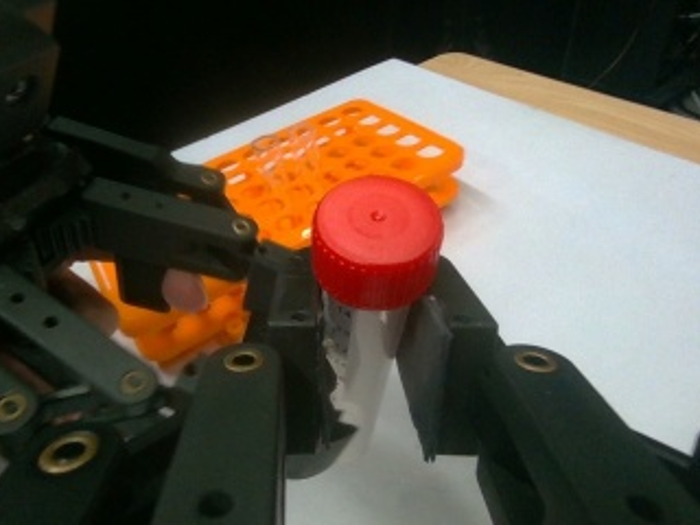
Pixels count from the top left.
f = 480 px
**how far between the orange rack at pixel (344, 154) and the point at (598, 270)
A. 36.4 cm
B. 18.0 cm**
B. 18.0 cm

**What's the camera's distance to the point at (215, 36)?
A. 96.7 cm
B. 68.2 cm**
A. 96.7 cm

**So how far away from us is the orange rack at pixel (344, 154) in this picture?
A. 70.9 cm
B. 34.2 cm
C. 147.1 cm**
B. 34.2 cm

